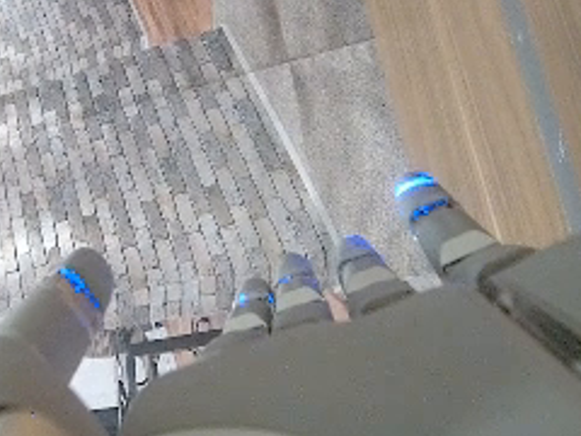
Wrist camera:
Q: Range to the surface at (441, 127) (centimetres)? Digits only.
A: 42.4
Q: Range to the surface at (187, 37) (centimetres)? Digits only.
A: 57.6
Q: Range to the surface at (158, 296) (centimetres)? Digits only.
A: 58.8
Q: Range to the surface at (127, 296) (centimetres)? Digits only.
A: 58.8
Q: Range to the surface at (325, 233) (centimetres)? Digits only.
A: 58.5
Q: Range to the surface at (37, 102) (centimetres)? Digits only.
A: 58.1
